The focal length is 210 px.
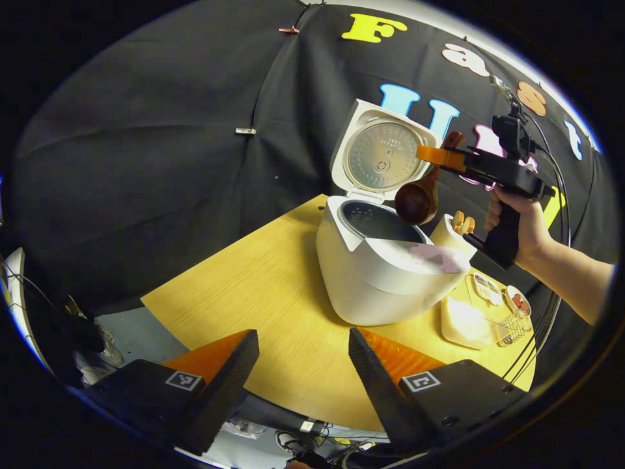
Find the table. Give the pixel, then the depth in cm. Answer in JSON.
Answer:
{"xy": [267, 293], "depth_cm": 36.9}

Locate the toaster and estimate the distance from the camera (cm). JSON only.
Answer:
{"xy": [453, 231], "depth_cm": 50.1}

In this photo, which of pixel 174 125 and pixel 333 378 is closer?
pixel 333 378

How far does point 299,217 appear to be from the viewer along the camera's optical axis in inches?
26.59

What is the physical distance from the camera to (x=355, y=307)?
0.30 metres

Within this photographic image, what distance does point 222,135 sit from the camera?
0.70m

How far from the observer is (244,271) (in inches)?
15.82

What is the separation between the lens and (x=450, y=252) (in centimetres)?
29.6

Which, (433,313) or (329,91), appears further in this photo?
(329,91)

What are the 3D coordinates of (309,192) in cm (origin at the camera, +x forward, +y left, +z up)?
(93.2, 1.2, 21.8)

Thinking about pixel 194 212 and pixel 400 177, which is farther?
pixel 194 212

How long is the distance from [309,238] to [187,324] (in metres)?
0.40

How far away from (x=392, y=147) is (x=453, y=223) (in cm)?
33.7

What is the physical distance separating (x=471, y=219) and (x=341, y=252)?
1.481 feet

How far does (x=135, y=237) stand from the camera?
1.862 feet

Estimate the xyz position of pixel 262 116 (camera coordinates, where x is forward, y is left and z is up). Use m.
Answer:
(0.772, 0.213, 0.597)

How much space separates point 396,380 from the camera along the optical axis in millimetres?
70

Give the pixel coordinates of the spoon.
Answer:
(418, 198)

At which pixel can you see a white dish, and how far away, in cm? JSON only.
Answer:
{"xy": [466, 320], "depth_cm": 34.8}

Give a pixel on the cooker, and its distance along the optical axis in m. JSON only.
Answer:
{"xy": [385, 267], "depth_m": 0.246}

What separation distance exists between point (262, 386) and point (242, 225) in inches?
35.27

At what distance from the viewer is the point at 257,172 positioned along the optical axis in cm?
89.5
